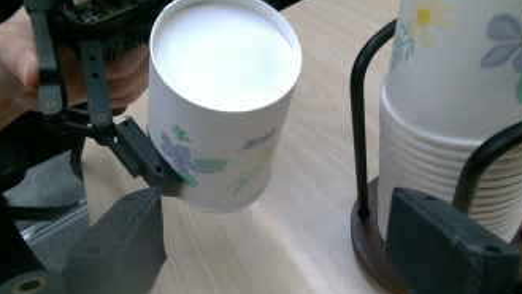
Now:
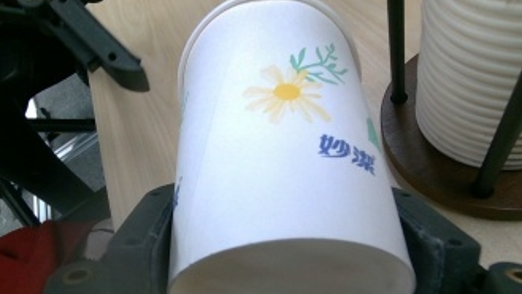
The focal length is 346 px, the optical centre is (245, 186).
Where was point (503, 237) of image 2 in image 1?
out of view
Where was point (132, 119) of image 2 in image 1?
hidden
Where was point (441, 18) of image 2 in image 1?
[395, 166]
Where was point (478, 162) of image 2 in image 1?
hidden
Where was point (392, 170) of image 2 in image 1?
[363, 272]
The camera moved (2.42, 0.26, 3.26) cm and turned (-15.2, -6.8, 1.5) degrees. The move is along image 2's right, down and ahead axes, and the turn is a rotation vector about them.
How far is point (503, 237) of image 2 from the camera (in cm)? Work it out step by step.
In image 1: out of view, so can't triangulate
Depth ~ 15.1 cm
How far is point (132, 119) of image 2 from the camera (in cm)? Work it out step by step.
In image 1: hidden, so can't triangulate
Depth ~ 28.4 cm
